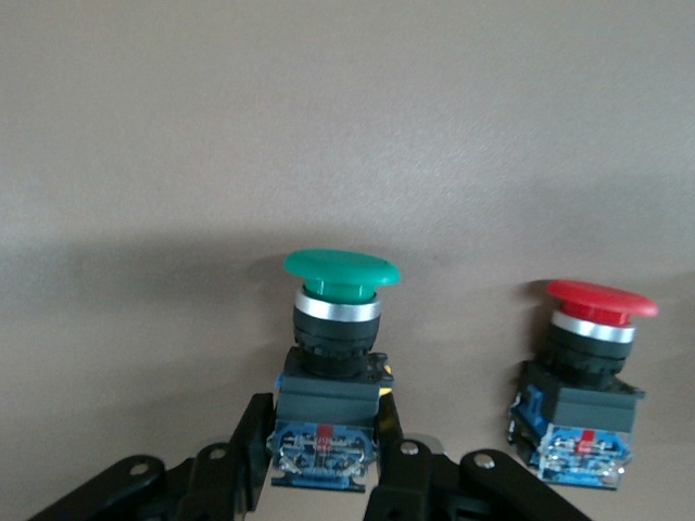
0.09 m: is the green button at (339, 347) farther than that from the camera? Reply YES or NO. YES
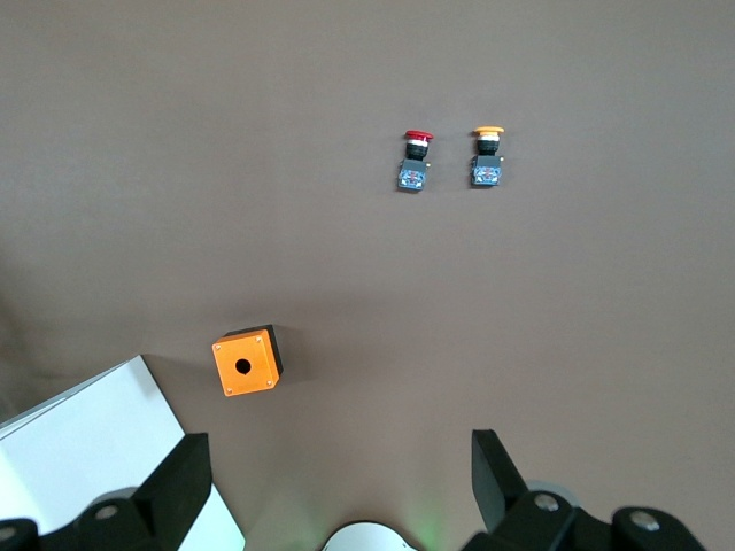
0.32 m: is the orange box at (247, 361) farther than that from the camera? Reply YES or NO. YES
